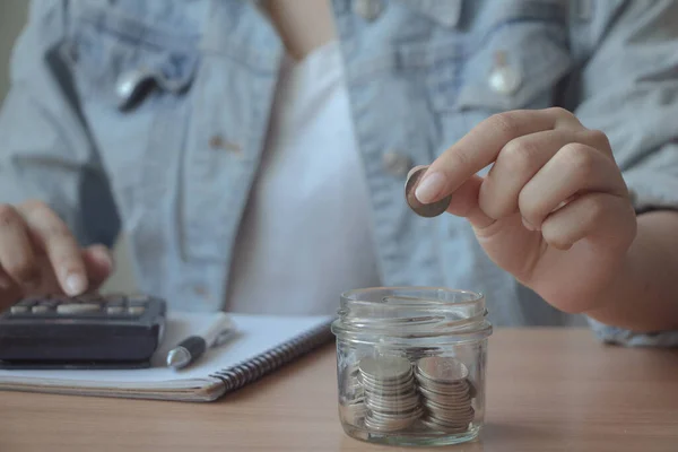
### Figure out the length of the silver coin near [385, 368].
2.4 cm

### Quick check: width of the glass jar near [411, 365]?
7.3 cm

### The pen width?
1.0 cm

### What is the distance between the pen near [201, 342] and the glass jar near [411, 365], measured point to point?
16.9 cm

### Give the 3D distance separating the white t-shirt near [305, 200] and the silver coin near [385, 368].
50.3 cm

